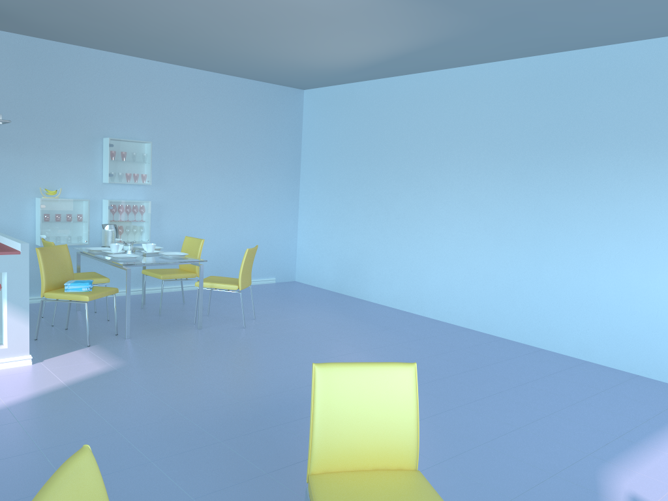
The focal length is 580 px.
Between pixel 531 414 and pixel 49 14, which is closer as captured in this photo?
pixel 531 414

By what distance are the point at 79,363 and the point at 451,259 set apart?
3.42 meters

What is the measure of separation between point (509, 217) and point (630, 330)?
137cm

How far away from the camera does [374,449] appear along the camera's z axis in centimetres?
184

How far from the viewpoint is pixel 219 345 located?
4.48 metres

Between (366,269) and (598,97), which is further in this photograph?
(366,269)

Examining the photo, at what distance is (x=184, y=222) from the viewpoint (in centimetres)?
657

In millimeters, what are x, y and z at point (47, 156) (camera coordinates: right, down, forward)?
(-2743, -904, 5547)

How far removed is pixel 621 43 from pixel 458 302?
2592mm

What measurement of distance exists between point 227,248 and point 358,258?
5.22 ft

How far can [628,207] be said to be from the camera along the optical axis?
436 centimetres

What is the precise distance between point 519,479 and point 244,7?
3474 mm

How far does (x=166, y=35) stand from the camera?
5034mm

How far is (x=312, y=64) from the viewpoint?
5890mm

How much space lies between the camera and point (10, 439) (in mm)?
2724

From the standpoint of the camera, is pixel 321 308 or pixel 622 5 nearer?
pixel 622 5

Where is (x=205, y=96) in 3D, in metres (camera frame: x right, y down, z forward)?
(-1.46, -1.74, 6.56)

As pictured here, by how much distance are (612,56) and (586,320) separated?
6.89ft

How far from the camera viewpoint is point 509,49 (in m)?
4.91

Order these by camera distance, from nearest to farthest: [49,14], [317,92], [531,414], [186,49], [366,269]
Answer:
1. [531,414]
2. [49,14]
3. [186,49]
4. [366,269]
5. [317,92]

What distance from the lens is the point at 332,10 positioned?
13.4 ft

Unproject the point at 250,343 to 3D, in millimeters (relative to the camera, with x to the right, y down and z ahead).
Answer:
(-659, 737, 4586)

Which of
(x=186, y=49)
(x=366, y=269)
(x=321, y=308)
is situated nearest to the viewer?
(x=186, y=49)
